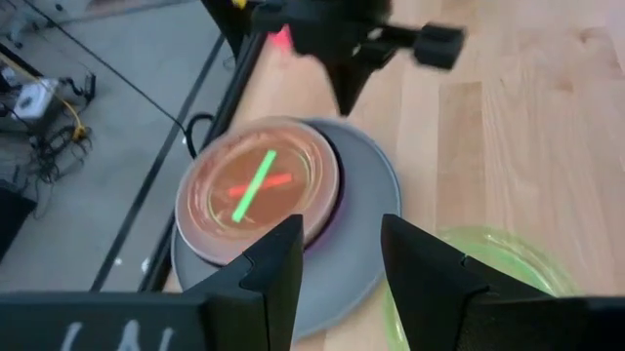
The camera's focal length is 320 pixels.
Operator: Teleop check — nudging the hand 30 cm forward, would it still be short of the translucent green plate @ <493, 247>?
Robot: No
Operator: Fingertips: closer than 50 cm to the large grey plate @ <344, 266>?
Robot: Yes
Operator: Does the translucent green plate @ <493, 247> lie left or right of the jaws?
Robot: Right
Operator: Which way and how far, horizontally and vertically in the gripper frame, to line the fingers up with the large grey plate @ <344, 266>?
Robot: Right 1.8 cm / down 13.3 cm
